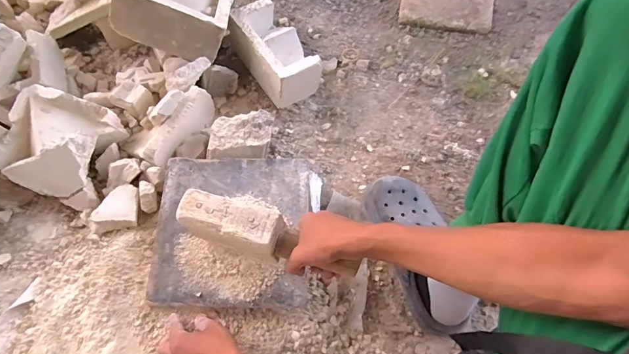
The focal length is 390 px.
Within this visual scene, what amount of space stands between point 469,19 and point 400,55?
0.555ft

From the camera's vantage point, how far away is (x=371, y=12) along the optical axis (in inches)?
36.75

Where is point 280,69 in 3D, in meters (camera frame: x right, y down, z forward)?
(-0.065, -0.201, 0.732)

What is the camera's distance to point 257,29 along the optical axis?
84.2 centimetres

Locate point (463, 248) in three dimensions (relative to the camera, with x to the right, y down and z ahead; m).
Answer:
(0.148, 0.072, 0.401)

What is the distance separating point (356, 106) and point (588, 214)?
20.11 inches

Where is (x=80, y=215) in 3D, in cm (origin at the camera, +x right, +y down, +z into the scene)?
(-41.0, 6.7, 66.7)

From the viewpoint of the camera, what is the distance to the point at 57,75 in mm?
734

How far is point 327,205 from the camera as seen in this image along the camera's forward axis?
0.728 meters

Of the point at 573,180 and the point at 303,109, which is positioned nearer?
the point at 573,180

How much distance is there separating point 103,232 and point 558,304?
628mm

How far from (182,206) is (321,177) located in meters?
0.306

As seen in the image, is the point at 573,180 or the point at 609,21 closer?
the point at 609,21

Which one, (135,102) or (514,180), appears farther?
(135,102)

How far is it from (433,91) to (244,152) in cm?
43.5

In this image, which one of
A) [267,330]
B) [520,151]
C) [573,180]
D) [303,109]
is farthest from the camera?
[303,109]

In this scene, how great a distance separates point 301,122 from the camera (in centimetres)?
80.6

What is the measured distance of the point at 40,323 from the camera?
1.832ft

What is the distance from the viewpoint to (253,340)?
0.578 m

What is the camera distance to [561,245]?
0.355 meters

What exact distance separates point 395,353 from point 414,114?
1.515 feet

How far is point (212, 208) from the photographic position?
51.1 centimetres

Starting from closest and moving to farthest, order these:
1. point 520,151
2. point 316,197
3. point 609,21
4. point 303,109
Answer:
point 609,21 → point 520,151 → point 316,197 → point 303,109
